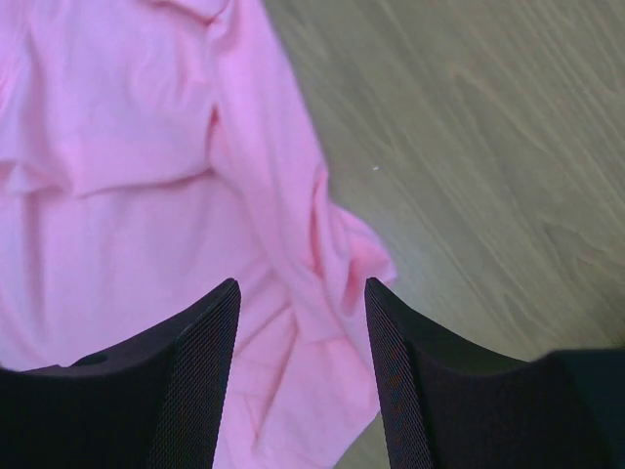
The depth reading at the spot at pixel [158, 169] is 27.4 cm.
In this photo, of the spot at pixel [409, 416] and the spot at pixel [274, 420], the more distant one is the spot at pixel [274, 420].
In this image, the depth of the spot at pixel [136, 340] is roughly 8.9 cm.
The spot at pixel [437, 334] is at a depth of 9.0 cm.
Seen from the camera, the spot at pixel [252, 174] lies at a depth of 27.9 cm.
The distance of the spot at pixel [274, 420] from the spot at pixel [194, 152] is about 20.6 cm.
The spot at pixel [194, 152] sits 27.5 cm from the camera.
